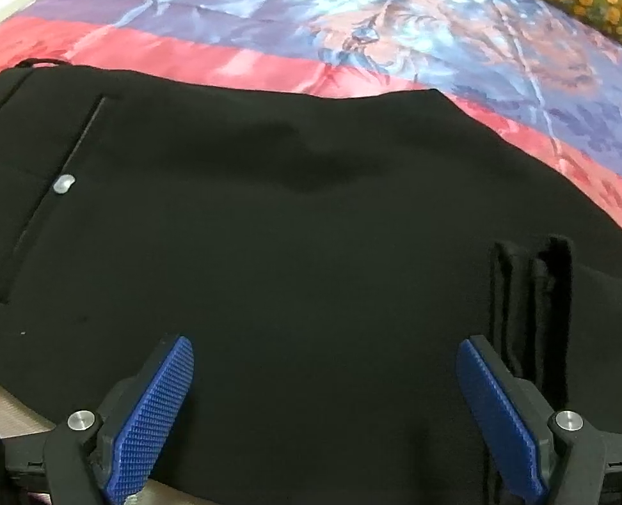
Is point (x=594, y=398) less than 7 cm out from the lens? no
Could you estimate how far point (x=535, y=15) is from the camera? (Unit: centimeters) Close to 58.0 cm.
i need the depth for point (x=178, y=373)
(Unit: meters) Its depth is about 0.107 m.
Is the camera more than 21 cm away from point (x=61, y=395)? no
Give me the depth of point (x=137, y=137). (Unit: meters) Maybe 0.178 m.
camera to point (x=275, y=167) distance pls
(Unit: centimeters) Approximately 19.6 cm.
